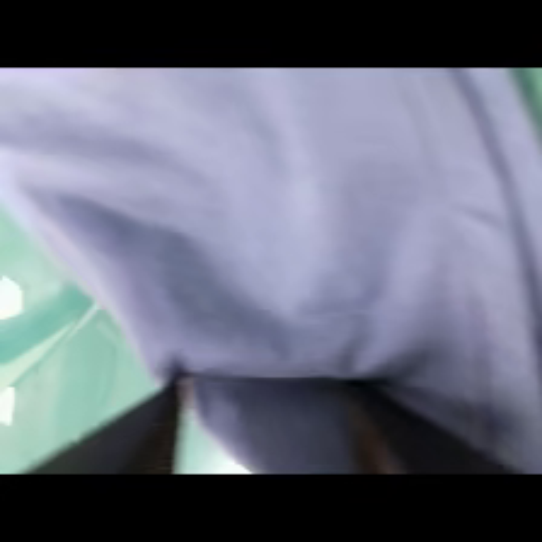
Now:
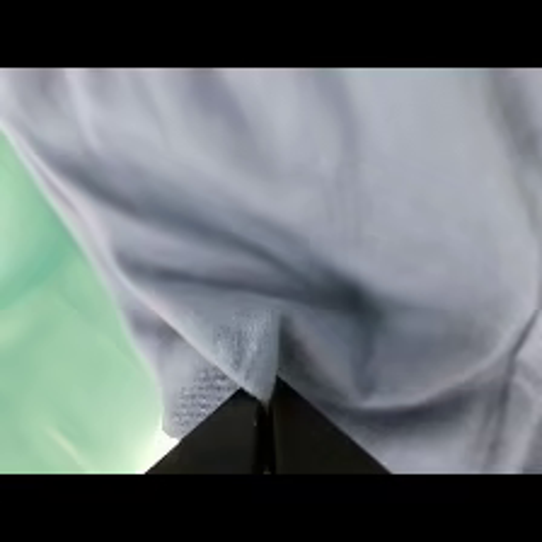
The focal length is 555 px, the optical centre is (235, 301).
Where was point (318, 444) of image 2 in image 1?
on the gripper
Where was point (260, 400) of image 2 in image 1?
on the gripper
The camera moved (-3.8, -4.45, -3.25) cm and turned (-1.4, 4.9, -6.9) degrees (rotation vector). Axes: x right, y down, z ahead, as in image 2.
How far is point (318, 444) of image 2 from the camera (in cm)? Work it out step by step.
In image 1: it moves with the camera, so can't triangulate
Estimated depth ≈ 11.8 cm
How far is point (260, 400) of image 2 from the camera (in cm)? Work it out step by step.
In image 1: it moves with the camera, so can't triangulate
Estimated depth ≈ 14.6 cm
